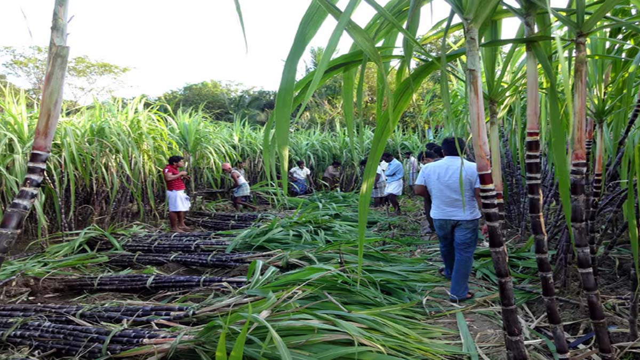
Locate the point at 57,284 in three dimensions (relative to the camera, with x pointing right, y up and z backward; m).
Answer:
(-1.93, -0.77, -3.12)

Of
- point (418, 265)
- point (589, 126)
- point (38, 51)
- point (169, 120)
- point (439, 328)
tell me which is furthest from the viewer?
point (38, 51)

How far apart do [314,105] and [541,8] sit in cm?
1703

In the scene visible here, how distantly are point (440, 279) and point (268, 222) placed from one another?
2.64 m

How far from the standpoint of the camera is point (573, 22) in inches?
42.4

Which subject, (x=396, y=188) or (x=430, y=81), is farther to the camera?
(x=430, y=81)

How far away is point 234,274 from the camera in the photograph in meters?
3.32

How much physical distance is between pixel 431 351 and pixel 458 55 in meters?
1.39

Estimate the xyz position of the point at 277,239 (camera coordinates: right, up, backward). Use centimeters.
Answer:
(-41, -57, -406)

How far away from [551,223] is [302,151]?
6732 mm

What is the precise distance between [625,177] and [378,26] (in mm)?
1393

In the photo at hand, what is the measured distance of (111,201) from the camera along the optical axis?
4.56 meters

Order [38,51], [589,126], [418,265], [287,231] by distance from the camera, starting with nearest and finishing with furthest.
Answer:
[589,126] → [418,265] → [287,231] → [38,51]

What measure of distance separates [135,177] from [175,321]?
10.3 feet

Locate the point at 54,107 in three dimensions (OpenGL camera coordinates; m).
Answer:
(-0.55, 0.15, -0.88)

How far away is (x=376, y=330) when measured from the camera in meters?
2.03

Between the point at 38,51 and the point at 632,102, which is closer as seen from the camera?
the point at 632,102

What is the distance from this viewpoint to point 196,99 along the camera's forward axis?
23.7 metres

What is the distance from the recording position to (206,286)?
276 cm

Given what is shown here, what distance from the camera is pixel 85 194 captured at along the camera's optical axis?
4539mm

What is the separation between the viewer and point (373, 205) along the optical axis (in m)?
8.21

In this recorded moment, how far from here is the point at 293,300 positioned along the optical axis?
2047 mm

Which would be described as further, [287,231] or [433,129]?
[433,129]
